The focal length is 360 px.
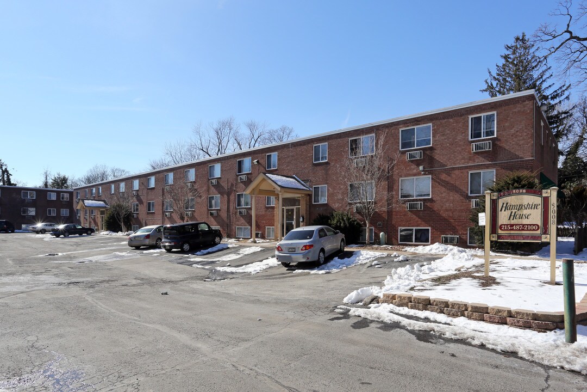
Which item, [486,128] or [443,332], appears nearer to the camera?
[443,332]

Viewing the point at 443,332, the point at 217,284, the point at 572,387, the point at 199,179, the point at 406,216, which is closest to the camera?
the point at 572,387

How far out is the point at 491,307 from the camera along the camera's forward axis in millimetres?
5824

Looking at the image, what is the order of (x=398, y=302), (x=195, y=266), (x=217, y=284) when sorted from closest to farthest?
(x=398, y=302)
(x=217, y=284)
(x=195, y=266)

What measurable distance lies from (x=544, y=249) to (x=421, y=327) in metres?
14.2

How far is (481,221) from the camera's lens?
9.79 metres

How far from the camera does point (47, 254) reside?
68.8 ft

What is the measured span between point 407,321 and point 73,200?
70.7 meters

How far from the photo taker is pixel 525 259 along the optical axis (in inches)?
454

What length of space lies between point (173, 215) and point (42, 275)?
23.3 m

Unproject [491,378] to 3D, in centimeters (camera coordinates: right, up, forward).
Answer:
(218, -201, 398)

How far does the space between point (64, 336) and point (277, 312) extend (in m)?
3.60

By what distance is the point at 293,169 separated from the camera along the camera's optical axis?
2475cm

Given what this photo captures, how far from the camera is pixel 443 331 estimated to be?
5512 mm

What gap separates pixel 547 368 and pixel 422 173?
15.4 meters

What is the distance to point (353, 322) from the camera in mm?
6301

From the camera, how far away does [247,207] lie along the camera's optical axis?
28.0 meters

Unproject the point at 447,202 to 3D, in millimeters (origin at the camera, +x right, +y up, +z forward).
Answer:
(7631, -338, 17953)

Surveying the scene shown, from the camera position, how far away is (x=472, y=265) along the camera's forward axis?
1088 cm

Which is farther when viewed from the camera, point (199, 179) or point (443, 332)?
point (199, 179)

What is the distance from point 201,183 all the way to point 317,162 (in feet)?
43.5

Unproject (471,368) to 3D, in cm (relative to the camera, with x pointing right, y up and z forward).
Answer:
(210, -203, 426)

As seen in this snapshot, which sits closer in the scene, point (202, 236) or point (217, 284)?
point (217, 284)
